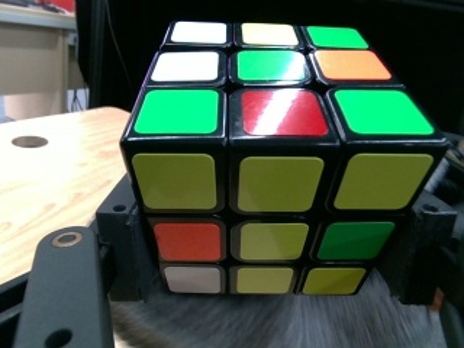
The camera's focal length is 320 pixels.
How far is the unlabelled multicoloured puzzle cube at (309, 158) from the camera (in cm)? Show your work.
Actual span ≈ 6.5 cm
Edges: (125, 158), (441, 158)
Apparent span = 441 - 125 = 316 px
Distance from the camera = focal length · actual span / apparent span = 320 · 6.5 / 316 = 6.6 cm
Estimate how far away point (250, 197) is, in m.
0.07
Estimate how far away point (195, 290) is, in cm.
10.0
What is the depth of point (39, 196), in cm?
36.1
